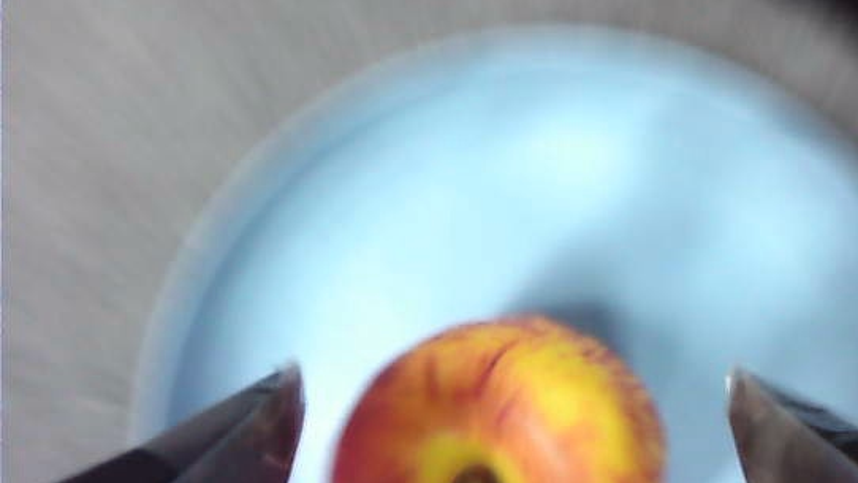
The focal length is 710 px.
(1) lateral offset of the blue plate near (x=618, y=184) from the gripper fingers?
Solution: Right 2.7 centimeters.
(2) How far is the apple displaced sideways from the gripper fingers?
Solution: Left 0.3 centimeters.
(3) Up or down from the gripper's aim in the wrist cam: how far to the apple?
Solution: Down 0.7 centimeters.
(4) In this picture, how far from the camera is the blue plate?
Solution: 19.2 centimeters.
